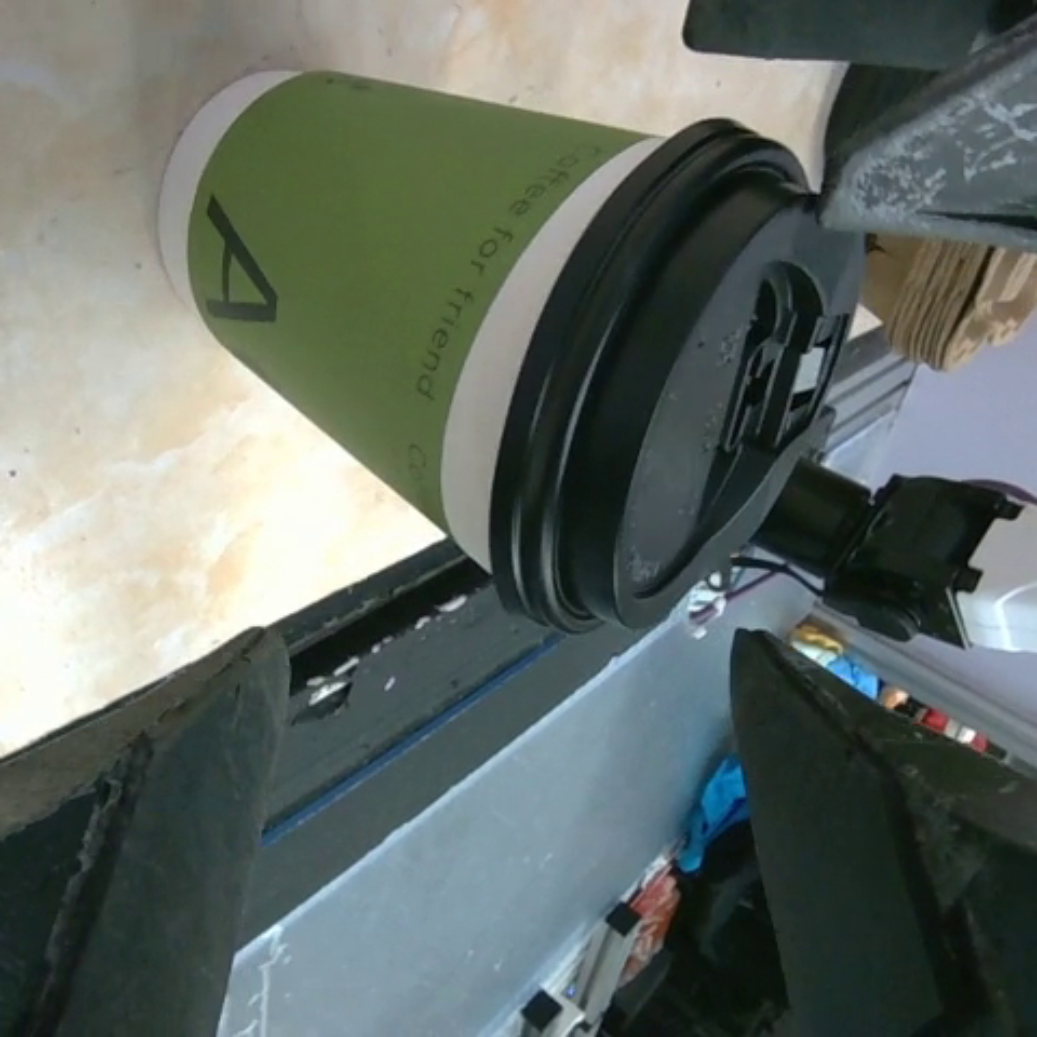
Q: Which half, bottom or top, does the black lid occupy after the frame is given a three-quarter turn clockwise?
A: Top.
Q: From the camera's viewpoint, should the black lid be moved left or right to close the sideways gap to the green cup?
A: Left.
